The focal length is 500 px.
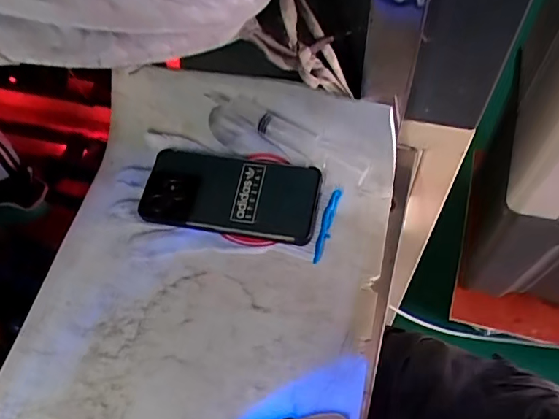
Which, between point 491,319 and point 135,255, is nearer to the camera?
point 135,255

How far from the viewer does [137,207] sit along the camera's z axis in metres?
0.48

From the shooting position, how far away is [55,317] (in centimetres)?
43.5

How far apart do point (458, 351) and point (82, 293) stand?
416mm

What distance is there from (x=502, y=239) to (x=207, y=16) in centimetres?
72.2

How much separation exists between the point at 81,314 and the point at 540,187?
23.49 inches

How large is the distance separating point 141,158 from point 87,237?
0.10 metres

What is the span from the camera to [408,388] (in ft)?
1.80

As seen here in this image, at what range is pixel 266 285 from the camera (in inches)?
17.41

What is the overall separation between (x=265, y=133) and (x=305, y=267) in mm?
136

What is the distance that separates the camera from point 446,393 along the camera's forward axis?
53.5 centimetres

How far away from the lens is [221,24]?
24.6cm

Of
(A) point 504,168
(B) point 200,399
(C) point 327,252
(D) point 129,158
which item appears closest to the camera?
(B) point 200,399

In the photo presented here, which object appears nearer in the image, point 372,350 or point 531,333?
point 372,350

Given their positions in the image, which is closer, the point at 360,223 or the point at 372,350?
the point at 372,350

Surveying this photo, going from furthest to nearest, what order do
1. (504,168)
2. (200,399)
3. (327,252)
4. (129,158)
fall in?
1. (504,168)
2. (129,158)
3. (327,252)
4. (200,399)

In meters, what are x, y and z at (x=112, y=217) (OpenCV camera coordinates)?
(-0.160, 0.008, 0.478)

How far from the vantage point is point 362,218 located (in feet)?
1.56

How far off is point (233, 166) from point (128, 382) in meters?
0.21

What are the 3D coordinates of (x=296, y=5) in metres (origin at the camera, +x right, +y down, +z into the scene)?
(0.011, -0.131, 0.321)

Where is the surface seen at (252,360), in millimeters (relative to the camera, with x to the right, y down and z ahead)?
(-22, 125, 414)

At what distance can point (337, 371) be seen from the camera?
403 mm

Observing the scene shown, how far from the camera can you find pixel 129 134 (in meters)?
0.51
